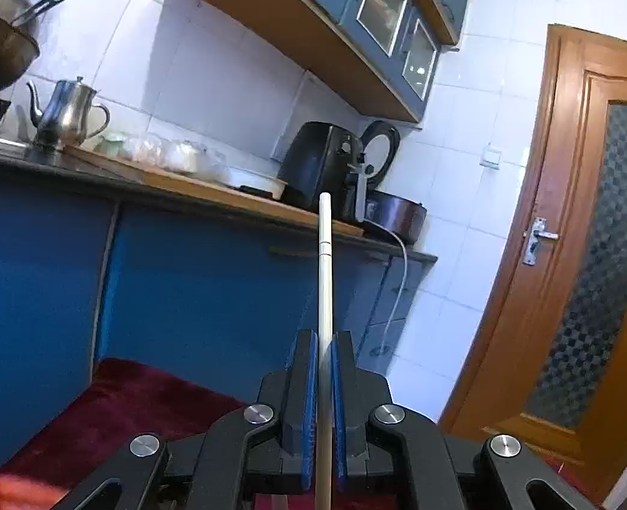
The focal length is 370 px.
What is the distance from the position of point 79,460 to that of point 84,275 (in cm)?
25.2

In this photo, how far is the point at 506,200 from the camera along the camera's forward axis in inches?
50.36

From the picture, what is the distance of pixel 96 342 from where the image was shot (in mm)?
431

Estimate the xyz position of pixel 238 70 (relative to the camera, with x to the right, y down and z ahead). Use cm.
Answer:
(-24.0, -57.3, 103.6)

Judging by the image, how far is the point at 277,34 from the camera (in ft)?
3.276

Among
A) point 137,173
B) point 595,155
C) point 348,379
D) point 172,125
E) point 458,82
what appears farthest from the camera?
point 458,82

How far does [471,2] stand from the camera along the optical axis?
1351mm

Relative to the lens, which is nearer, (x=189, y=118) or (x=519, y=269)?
(x=189, y=118)

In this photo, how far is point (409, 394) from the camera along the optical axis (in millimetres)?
1436

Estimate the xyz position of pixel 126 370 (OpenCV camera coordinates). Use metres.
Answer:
(-0.202, 0.126, 0.348)

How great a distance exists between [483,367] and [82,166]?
138.7cm

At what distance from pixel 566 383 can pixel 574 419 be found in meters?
0.161

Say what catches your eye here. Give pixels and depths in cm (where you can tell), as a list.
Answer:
- pale chopstick (322, 290)
- dark red cloth (126, 409): 28.6 cm

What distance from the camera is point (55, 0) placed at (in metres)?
0.286

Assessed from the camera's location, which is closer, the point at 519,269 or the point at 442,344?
the point at 519,269

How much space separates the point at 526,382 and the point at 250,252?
1166mm

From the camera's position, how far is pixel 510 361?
1.205m

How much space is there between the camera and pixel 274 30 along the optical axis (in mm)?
982
